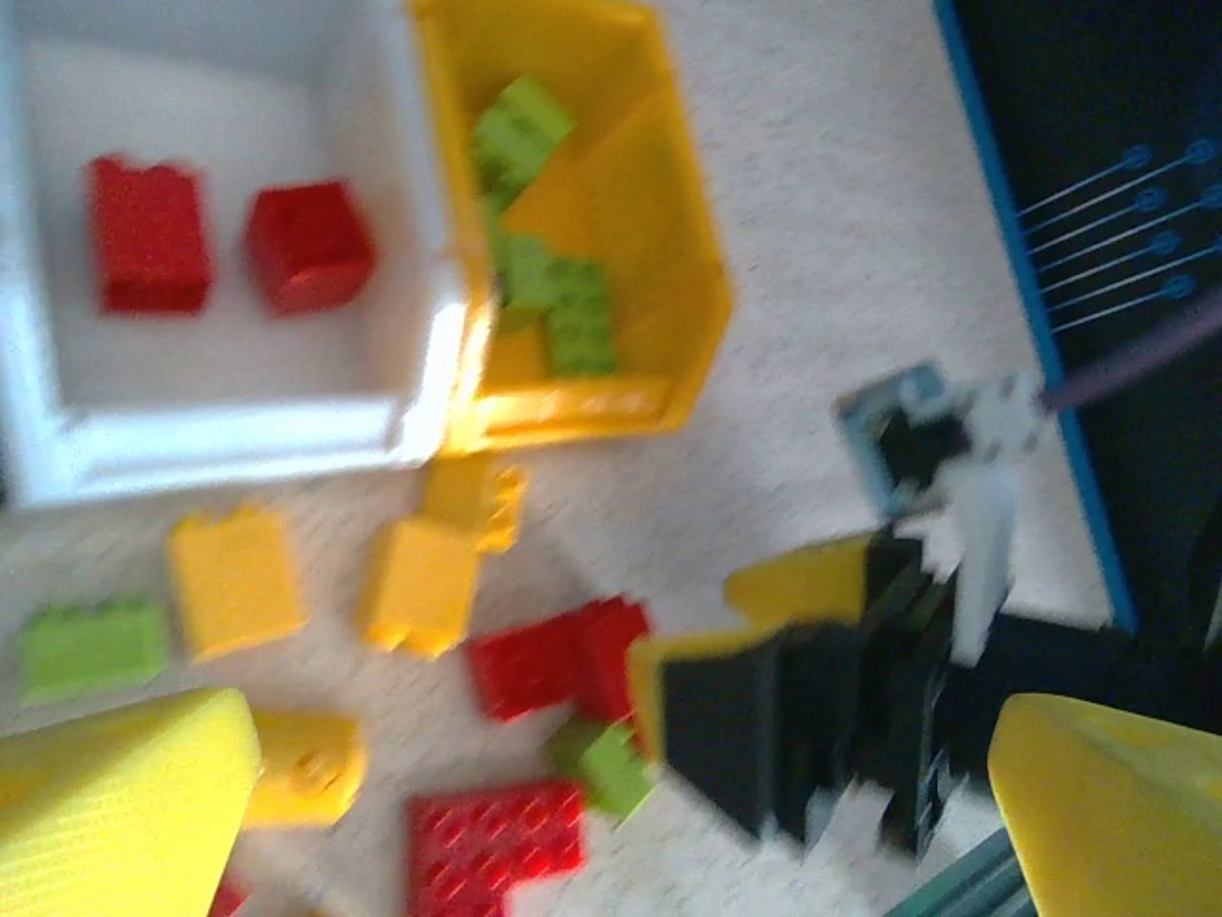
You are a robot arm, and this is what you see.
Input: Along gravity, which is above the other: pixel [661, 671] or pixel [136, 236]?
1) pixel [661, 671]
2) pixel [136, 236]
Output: 1
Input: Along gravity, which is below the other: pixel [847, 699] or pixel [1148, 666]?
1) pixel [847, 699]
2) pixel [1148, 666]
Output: 1
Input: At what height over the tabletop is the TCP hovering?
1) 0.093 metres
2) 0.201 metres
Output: 2
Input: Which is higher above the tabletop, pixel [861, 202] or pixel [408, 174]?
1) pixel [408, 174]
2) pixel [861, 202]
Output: 1
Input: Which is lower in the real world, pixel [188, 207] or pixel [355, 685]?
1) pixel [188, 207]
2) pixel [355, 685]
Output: 2
